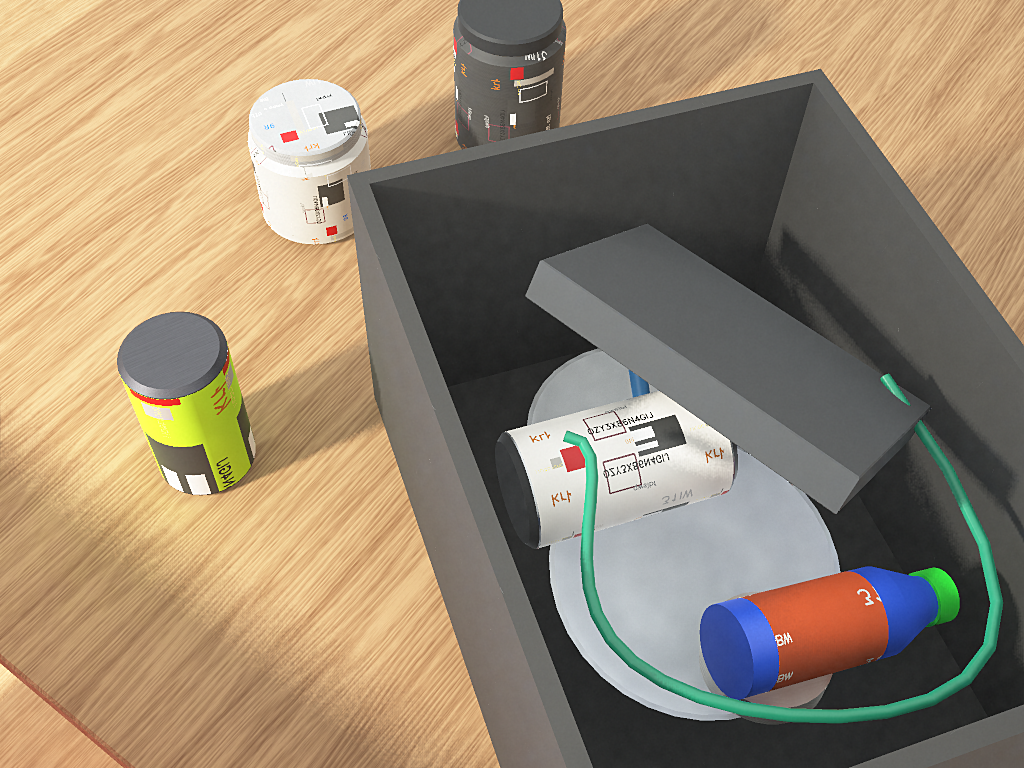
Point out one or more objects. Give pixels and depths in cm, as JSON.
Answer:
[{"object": "jar", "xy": [307, 158], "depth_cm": 86.4}]

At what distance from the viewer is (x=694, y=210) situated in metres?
0.795

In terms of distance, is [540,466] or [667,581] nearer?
[540,466]

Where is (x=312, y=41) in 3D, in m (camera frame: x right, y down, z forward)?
(-0.179, -0.308, 1.080)

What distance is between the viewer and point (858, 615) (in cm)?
61.2

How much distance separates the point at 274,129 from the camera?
874mm

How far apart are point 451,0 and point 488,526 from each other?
0.708 meters

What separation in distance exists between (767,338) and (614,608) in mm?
182

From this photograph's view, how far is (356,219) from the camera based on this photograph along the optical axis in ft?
2.263

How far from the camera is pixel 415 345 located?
0.611 m

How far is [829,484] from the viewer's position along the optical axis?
1.928ft

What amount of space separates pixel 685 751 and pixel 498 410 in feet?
0.875

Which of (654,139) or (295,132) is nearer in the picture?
(654,139)

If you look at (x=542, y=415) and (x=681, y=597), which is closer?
(x=681, y=597)

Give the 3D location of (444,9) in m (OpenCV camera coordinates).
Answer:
(-0.062, -0.346, 1.111)

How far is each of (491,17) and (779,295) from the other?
0.299 m

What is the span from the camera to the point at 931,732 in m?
0.723

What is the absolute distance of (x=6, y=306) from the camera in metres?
0.898
